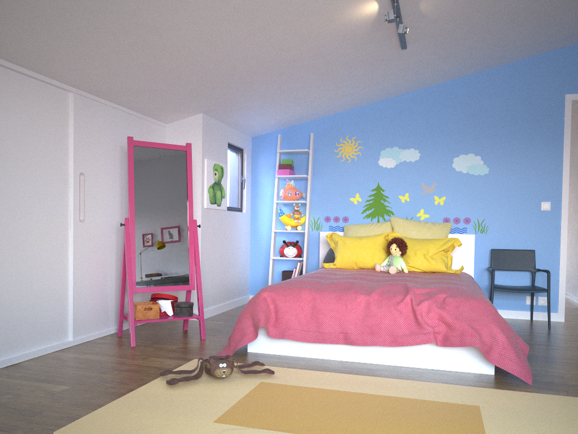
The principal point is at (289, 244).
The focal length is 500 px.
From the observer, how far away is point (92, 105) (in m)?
3.59

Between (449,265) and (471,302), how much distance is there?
4.89ft

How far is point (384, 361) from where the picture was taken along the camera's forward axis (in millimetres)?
3098

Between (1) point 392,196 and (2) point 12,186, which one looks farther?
(1) point 392,196

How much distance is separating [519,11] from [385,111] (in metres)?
1.70

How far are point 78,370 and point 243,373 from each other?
0.96 m

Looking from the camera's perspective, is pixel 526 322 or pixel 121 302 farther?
pixel 526 322

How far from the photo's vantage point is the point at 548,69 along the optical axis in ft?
15.5

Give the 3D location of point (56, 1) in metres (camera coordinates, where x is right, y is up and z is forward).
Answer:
(-1.12, 1.17, 2.40)

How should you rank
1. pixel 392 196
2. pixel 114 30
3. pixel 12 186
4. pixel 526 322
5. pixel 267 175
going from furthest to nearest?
1. pixel 267 175
2. pixel 392 196
3. pixel 526 322
4. pixel 12 186
5. pixel 114 30

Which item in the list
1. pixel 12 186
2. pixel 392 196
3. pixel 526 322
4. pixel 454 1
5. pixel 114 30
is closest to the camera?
pixel 114 30

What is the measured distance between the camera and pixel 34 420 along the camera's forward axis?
2.12 metres

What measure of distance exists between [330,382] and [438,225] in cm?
262

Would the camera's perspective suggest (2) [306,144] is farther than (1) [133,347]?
Yes

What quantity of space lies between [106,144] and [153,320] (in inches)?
53.7

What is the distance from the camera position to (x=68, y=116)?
339 centimetres

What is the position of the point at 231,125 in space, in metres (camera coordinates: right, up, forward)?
(-0.57, 1.18, 4.99)

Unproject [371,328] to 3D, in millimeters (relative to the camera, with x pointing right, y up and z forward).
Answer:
(505, -513, 3055)

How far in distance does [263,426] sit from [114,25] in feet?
7.26

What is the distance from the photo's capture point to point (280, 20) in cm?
304

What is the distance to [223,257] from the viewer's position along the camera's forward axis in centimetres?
493

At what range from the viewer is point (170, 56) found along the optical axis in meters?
3.22

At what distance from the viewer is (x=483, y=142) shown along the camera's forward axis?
4.89 m
